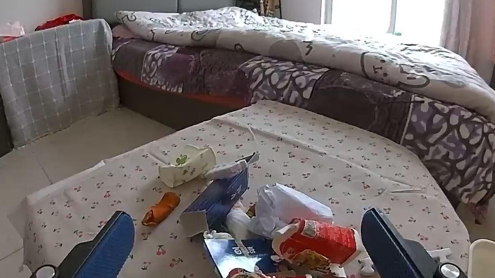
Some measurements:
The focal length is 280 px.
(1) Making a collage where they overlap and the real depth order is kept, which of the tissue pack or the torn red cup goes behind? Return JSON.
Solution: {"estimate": "the tissue pack"}
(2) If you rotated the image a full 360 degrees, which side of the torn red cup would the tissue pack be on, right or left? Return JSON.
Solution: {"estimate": "left"}
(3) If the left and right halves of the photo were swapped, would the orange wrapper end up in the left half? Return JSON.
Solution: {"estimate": "no"}
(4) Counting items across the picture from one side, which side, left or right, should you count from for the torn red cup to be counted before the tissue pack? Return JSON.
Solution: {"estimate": "right"}
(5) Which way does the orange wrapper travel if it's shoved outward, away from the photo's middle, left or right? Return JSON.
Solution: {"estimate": "left"}
